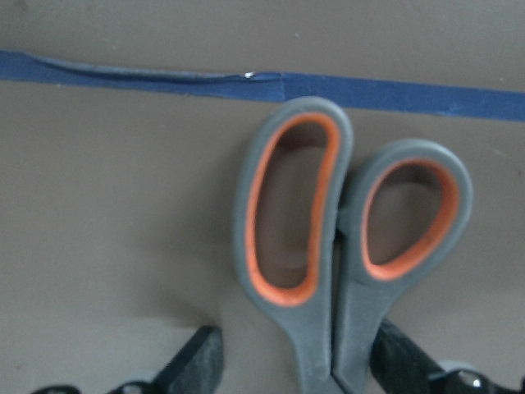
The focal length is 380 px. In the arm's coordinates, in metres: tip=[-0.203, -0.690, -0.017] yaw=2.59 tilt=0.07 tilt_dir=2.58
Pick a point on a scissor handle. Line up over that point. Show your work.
Scissor handle: pixel (299, 308)
Where the gripper would land: (292, 335)
Error right in the image ≈ 0.000 m
Error up in the image ≈ 0.022 m
Image right, in the arm's axes = (cos(yaw), sin(yaw)) = (cos(2.59), sin(2.59)) = (-0.852, 0.524)
Image up, in the arm's axes = (-sin(yaw), cos(yaw)) = (-0.524, -0.852)
Move = error right × image right + error up × image up = 0.000 × (-0.852, 0.524) + 0.022 × (-0.524, -0.852) = (-0.012, -0.019) m
Target = tip + move = (-0.203, -0.690) + (-0.012, -0.019) = (-0.215, -0.709) m
Distance to move = √((-0.012)² + (-0.019)²) = 0.022 m
Already lined up (within 0.02 m)? 0.022 ≥ 0.02, so no
